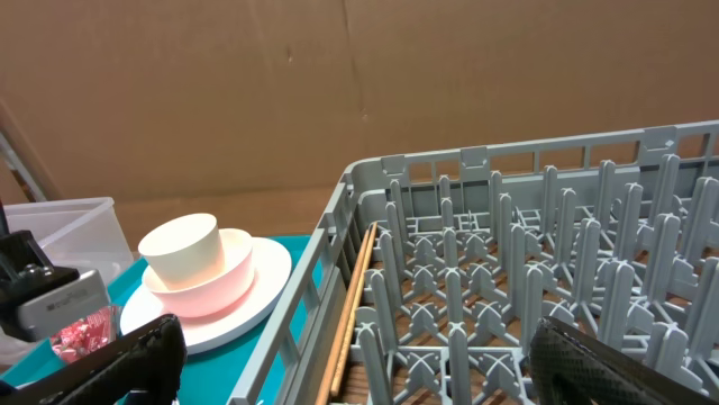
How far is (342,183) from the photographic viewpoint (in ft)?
1.33

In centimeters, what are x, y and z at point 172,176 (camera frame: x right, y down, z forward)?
(-38.9, -5.2, 76.6)

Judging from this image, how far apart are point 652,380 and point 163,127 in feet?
2.63

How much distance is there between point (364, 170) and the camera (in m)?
0.46

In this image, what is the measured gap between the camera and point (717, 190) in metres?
0.30

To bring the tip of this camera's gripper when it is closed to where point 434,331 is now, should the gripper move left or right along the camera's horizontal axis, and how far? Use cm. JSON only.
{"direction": "right", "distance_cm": 6.6}

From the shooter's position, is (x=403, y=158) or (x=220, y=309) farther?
(x=403, y=158)

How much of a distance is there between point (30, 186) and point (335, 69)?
0.90 meters

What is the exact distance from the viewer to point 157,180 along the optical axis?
30.90 inches

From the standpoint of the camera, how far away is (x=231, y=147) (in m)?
0.69

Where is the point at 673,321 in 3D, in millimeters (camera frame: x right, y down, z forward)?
(249, 94, 283)

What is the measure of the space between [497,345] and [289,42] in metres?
0.52

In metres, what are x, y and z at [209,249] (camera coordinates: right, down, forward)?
(-0.149, 0.049, 0.370)

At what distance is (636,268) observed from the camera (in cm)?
33.4

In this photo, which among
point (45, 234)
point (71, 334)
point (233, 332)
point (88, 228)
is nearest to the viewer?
point (233, 332)

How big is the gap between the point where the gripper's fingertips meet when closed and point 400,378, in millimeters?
221

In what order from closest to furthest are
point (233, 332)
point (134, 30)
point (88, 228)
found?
point (233, 332) → point (88, 228) → point (134, 30)

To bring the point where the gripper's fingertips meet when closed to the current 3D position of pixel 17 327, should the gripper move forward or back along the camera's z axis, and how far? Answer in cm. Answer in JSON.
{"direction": "forward", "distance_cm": 10.3}

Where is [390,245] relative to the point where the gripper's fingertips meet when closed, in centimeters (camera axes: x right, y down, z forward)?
(3.0, 0.5, 22.8)

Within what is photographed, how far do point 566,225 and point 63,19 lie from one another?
0.88 meters

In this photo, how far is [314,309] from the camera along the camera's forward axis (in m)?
0.28

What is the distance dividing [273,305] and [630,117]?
1.779ft

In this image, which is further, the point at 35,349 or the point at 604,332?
the point at 35,349

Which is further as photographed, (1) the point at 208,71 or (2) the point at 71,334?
(1) the point at 208,71

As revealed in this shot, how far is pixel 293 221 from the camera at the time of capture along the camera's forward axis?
0.58m

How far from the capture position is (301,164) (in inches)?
26.56

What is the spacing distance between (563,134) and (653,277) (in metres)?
0.31
